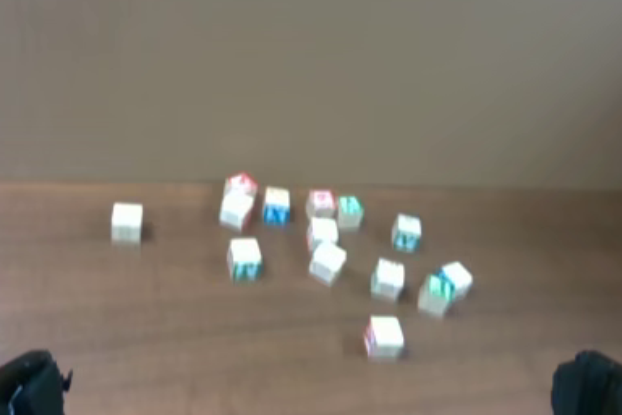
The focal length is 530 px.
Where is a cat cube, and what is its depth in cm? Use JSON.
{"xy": [383, 336], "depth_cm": 52.7}
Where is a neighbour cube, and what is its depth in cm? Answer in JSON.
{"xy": [389, 273], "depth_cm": 59.8}
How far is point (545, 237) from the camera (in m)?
0.772
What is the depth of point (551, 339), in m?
0.613
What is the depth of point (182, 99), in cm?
60.7
